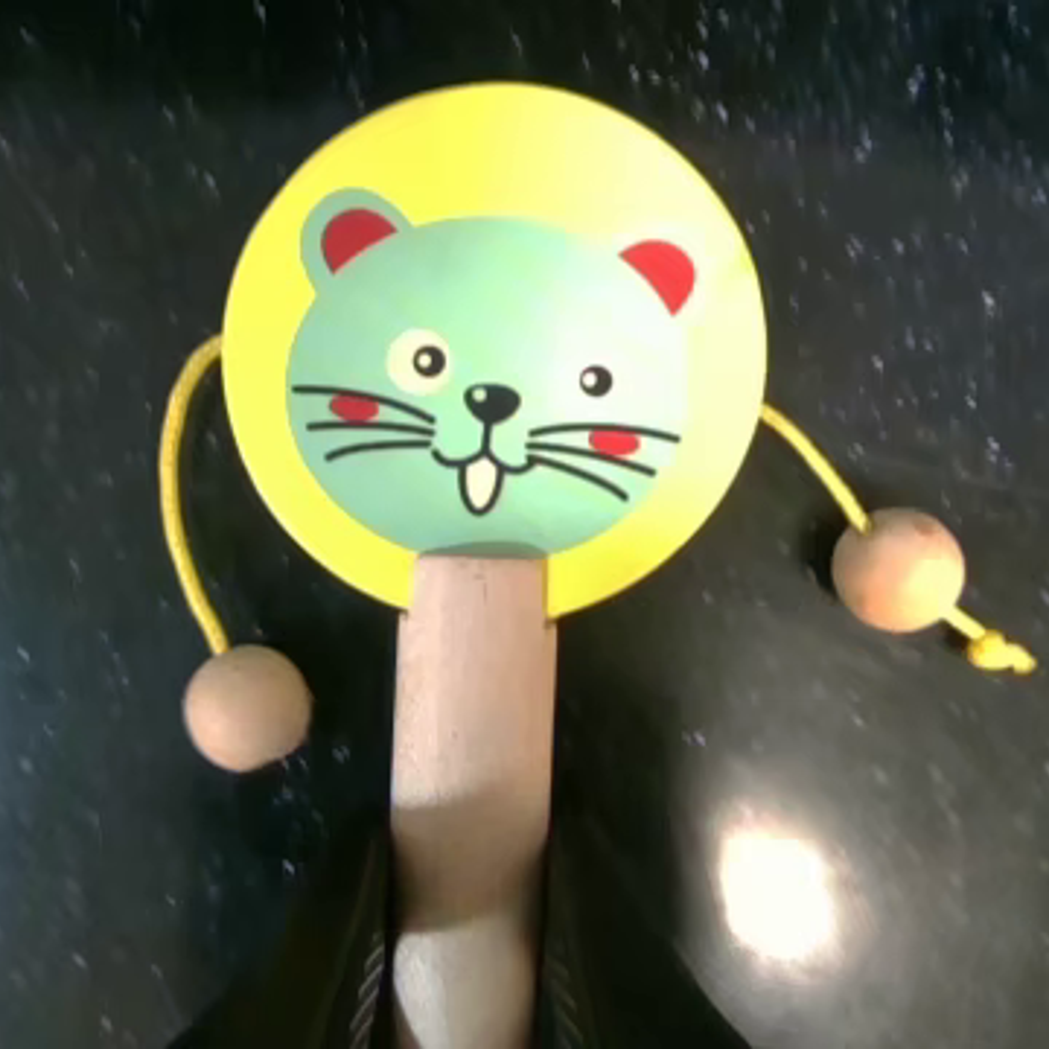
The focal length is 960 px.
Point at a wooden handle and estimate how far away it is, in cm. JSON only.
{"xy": [467, 759], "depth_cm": 8.5}
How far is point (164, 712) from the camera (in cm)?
9.7
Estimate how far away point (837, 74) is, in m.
0.095
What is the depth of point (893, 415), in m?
0.096
